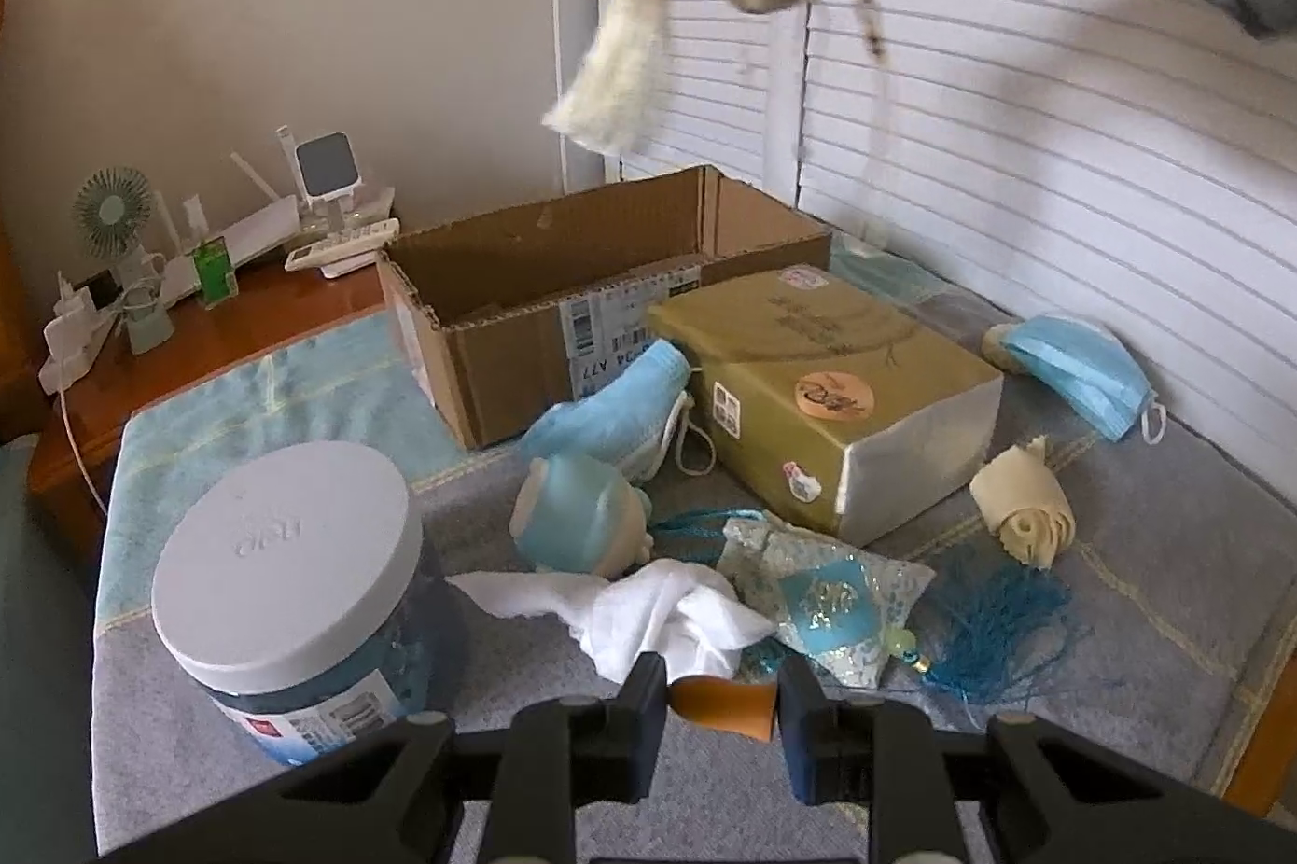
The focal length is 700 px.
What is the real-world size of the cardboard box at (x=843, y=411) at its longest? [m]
0.157m
